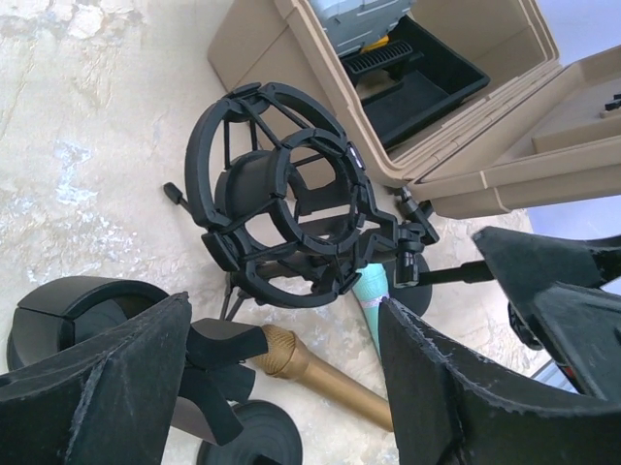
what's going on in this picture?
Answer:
a gripper reaches over a pale, worn surface holding a black cage-like mount, a gold microphone, some other black parts and an open tan case.
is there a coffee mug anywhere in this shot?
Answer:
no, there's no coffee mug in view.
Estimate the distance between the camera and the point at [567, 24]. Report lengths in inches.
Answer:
28.7 inches.
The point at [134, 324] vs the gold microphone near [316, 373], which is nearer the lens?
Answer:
The point at [134, 324].
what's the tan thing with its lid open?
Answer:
a hard plastic case
